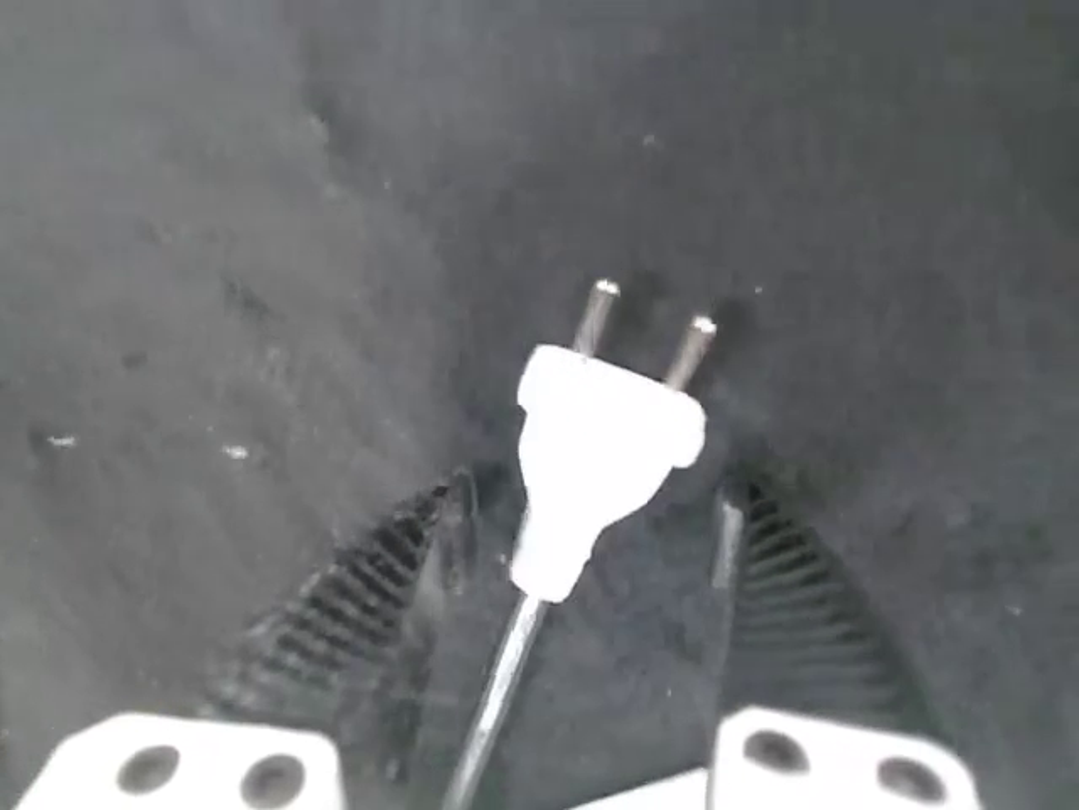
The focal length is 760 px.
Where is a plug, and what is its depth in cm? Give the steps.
Pixel: (604, 434)
Edge pixels: (520, 436), (698, 452)
Apparent size = √((698 − 520)² + (452 − 436)²) = 179 px
Physical size ≈ 2.6 cm
Depth = focal length × physical size ÷ apparent size = 760 × 2.6 ÷ 179 = 11.0 cm
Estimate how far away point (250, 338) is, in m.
0.11
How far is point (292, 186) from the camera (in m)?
0.10
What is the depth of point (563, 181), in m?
0.10
